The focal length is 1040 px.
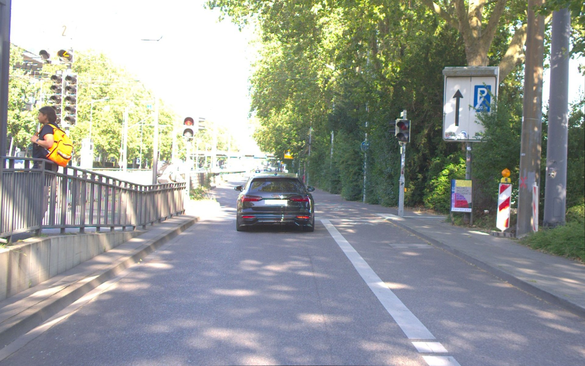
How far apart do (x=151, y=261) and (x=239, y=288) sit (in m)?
4.22

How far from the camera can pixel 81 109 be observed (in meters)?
27.9

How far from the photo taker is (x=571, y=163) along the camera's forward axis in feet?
73.2

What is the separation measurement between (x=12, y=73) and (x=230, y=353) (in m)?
4.55

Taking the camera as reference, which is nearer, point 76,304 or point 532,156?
point 76,304

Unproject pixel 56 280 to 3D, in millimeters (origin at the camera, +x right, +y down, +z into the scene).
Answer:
(-2899, 1243, 12953)

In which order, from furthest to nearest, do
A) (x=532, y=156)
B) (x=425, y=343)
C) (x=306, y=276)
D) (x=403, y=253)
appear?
(x=532, y=156)
(x=403, y=253)
(x=306, y=276)
(x=425, y=343)

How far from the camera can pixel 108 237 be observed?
17.1 meters

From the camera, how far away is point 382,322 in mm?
10988

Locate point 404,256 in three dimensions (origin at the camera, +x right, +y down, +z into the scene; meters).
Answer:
(2.12, 1.43, 19.53)

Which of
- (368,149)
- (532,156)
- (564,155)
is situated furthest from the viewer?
(368,149)

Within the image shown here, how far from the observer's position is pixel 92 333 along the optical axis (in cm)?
1013

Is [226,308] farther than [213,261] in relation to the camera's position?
No

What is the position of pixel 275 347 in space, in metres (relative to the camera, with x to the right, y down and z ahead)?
(-0.14, 1.50, 9.39)

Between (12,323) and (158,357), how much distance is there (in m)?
1.68

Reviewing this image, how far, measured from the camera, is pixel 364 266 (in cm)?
1735

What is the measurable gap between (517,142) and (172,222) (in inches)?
357

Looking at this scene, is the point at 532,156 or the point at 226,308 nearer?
the point at 226,308

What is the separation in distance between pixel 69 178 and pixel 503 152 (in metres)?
14.1

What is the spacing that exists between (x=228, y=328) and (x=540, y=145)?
50.9 ft

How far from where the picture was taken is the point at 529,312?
11.9m

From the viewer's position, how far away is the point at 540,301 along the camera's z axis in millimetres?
13104

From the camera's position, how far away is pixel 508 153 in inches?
1036
